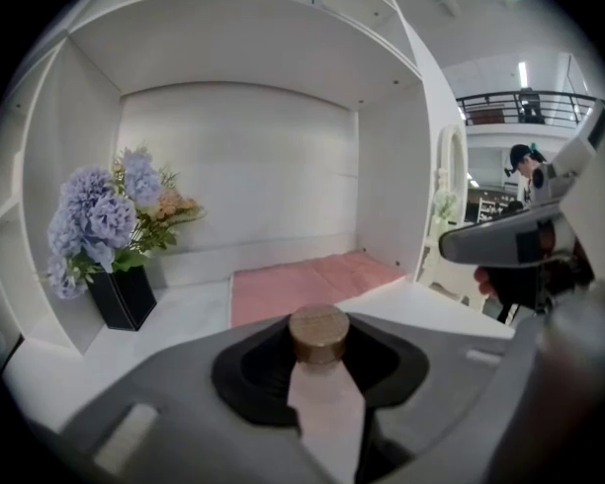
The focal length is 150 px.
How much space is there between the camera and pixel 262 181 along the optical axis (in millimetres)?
348

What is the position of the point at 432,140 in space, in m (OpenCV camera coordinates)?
(0.281, -0.223, 0.220)

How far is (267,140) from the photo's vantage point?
326mm

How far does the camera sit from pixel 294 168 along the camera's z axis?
371mm

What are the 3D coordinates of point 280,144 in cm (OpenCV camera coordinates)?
(-5.9, -24.9, 34.1)

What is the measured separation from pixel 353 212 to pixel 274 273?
1.050 ft

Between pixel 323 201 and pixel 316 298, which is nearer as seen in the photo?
pixel 316 298

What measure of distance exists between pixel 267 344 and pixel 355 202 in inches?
19.12

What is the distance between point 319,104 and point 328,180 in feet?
0.78

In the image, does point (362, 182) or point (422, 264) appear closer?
point (362, 182)

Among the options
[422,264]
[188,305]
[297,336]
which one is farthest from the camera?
[422,264]

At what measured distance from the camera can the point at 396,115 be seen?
0.890 feet

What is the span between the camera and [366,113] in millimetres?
355

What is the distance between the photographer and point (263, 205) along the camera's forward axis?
0.36 meters

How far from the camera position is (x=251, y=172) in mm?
333

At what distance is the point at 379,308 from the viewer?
246 millimetres

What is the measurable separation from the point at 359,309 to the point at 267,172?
0.37 meters

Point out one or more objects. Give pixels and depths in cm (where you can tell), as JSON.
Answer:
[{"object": "small bottle", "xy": [319, 339], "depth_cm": 7.8}, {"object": "white shelf alcove", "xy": [246, 157], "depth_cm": 31.9}, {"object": "black vase", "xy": [116, 286]}]
